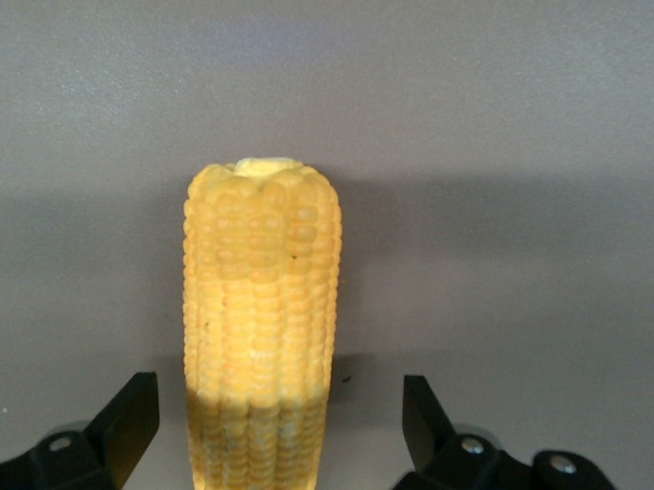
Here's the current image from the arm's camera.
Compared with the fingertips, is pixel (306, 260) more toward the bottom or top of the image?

Top

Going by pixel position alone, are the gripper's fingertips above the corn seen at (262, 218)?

No

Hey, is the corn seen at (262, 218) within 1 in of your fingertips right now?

No

